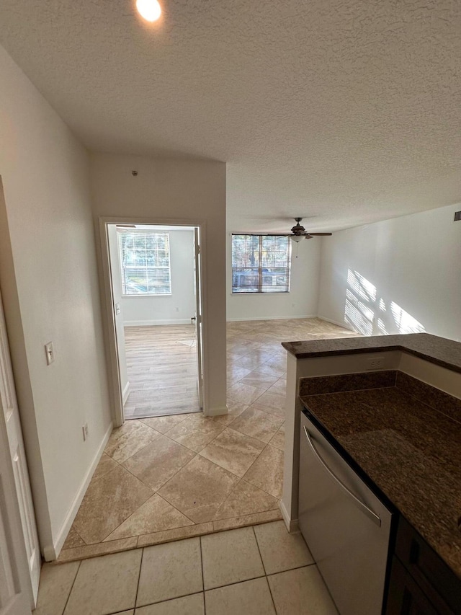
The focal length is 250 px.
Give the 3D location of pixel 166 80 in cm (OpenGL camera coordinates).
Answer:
(-34, 119, -129)

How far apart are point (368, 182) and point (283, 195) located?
40.8 inches

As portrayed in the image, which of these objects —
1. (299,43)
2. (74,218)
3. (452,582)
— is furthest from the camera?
(74,218)

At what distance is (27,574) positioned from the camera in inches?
43.3

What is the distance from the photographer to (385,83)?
1.30 m

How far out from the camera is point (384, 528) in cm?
80

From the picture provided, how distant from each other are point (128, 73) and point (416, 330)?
5.45 metres

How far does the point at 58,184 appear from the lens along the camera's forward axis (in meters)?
1.56

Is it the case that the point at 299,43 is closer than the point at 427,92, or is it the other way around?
the point at 299,43

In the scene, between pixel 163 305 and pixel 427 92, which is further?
pixel 163 305

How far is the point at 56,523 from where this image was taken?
1.42 meters

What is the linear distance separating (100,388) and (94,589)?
1.28 m

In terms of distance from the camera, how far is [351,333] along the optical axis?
623 centimetres

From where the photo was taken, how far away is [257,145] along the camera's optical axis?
6.52ft

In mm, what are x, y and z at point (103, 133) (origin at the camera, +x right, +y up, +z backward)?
(-936, 1278, -1811)

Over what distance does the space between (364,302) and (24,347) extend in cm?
638

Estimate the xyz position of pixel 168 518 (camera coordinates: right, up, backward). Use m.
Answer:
(-0.40, -1.37, -1.60)

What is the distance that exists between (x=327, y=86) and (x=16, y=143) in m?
1.60

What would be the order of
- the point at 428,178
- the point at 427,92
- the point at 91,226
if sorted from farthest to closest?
the point at 428,178
the point at 91,226
the point at 427,92

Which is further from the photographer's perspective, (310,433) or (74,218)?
(74,218)

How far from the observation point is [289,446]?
1.51 meters

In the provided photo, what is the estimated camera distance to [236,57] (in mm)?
1140

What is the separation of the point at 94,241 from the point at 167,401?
6.47 feet
